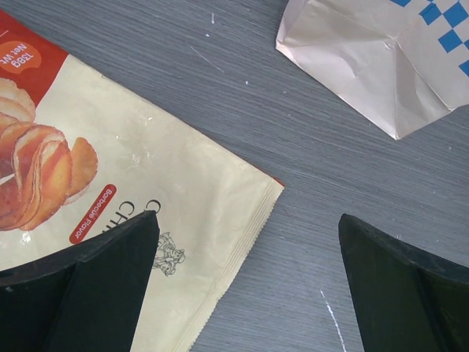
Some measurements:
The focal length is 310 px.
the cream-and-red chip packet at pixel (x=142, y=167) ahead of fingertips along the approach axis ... 0.082 meters
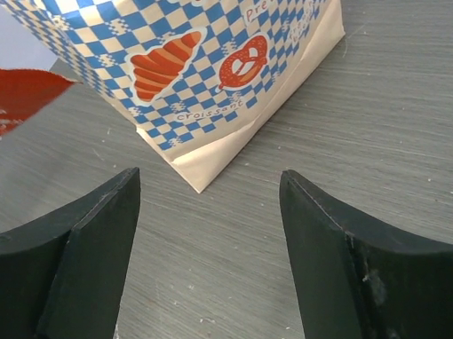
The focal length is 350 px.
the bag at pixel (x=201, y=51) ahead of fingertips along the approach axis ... 0.131 meters
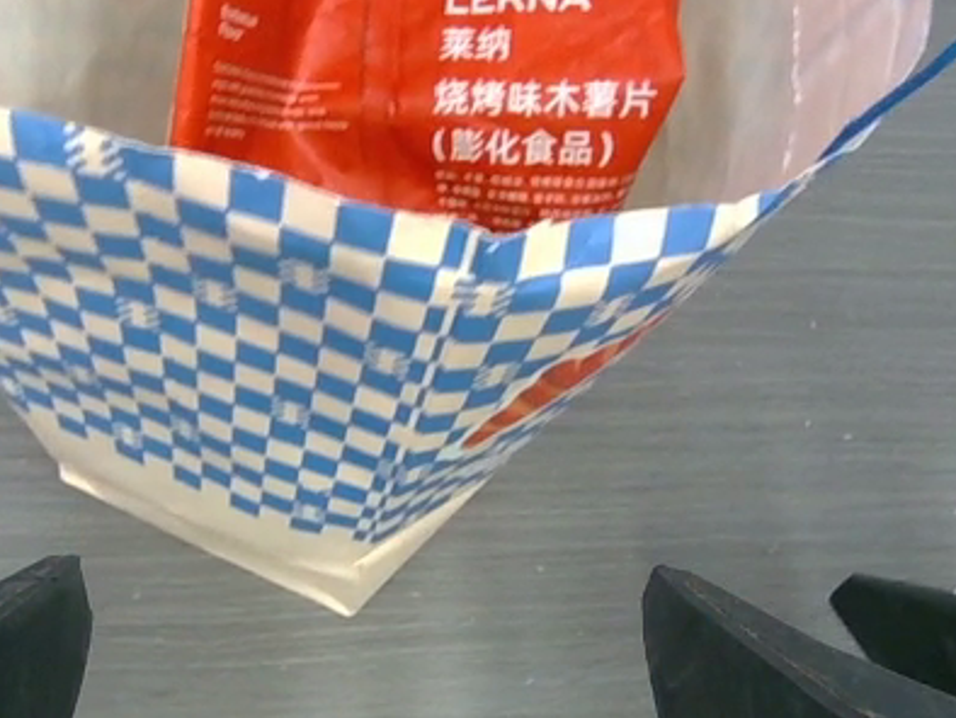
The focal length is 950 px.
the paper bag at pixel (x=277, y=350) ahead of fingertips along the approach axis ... 0.104 meters
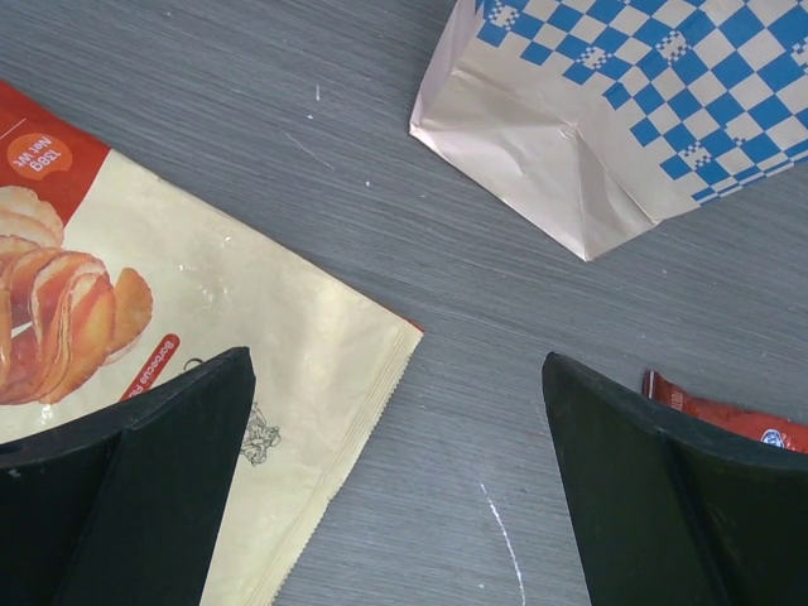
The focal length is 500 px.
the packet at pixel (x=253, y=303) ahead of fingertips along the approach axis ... 0.091 meters
